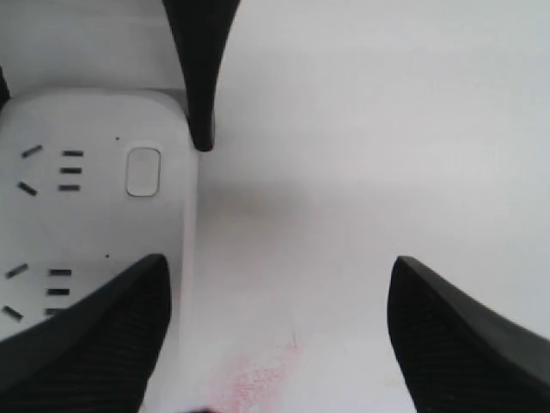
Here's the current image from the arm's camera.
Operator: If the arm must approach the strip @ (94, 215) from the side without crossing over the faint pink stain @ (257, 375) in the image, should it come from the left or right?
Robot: left
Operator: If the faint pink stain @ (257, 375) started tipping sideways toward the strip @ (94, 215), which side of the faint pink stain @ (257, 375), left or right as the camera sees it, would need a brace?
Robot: left
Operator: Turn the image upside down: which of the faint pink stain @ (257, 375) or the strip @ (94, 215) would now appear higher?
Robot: the faint pink stain
